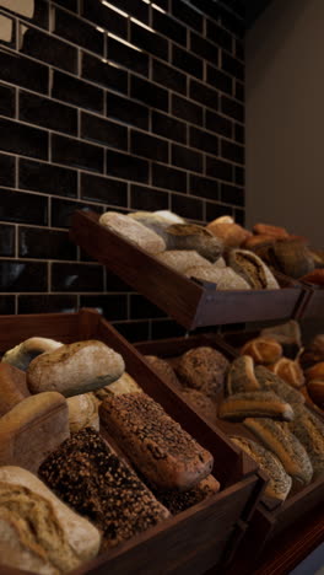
Q: So how far is the seeded bread loaf located at (x=155, y=441) from the round bread loaf located at (x=75, y=369) (m)?
A: 0.20m
Q: how far away is the wooden display crate located at (x=181, y=288) from the sesame seed topped loaf located at (x=101, y=488)
Give it in m.
A: 0.52m
Q: Camera distance of the round bread loaf located at (x=75, y=369) (m)?
A: 1.01m
